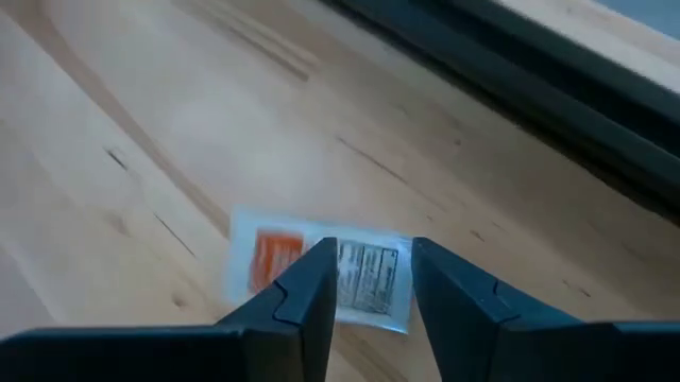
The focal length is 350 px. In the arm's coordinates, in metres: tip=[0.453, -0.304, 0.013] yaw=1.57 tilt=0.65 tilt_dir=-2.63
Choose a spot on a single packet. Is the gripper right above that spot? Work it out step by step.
Single packet: pixel (367, 278)
Where the gripper would land: (384, 251)
Gap right in the picture ≈ -0.006 m
Gap up in the picture ≈ -0.009 m
Picture right, in the arm's axes = (cos(yaw), sin(yaw)) = (cos(1.57), sin(1.57)) = (0.001, 1.000)
Picture up, in the arm's axes = (-sin(yaw), cos(yaw)) = (-1.000, 0.001)
Move = gap right × picture right + gap up × picture up = -0.006 × (0.001, 1.000) + (-0.009) × (-1.000, 0.001) = (0.009, -0.006) m
Goal = tip + move = (0.453, -0.304) + (0.009, -0.006) = (0.462, -0.310) m
Distance to move = √(0.009² + (-0.006)²) = 0.011 m
Lined up (within 0.02 m)? 0.011 < 0.02, so yes
